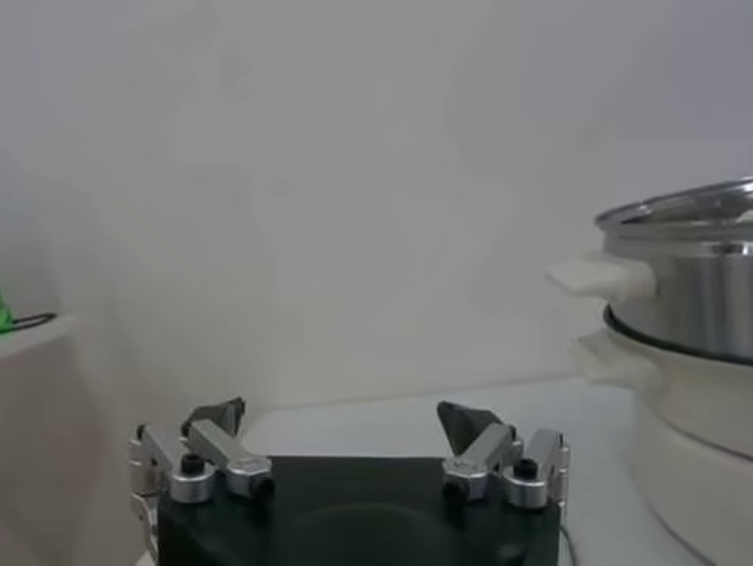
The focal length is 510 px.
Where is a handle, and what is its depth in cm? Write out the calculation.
Pixel: (604, 276)
Opposite edges: (551, 268), (655, 283)
Size in pixels = sqrt((655 - 551)^2 + (283 - 268)^2) = 105 px
True size ≈ 6.8 cm
Depth = focal length * true size / size in pixels = 510 * 6.8 / 105 = 33.0 cm
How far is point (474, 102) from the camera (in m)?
0.61
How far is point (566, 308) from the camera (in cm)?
62.5
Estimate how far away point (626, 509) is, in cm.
38.1
